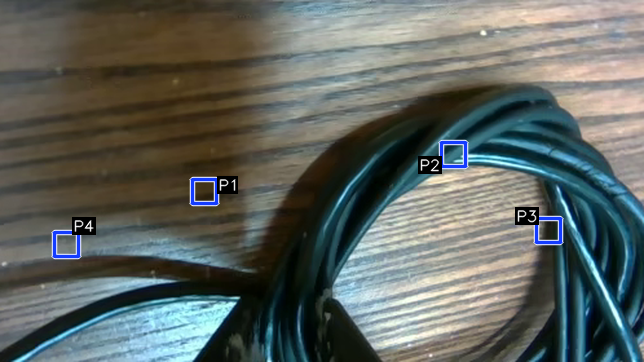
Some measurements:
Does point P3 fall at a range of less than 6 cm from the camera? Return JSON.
{"value": false}
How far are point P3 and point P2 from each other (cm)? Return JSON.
{"value_cm": 5.5}
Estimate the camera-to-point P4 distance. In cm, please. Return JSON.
{"value_cm": 9.1}
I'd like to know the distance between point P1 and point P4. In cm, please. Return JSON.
{"value_cm": 3.3}
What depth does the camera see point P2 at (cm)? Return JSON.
{"value_cm": 9.6}
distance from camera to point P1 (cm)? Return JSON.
{"value_cm": 9.5}
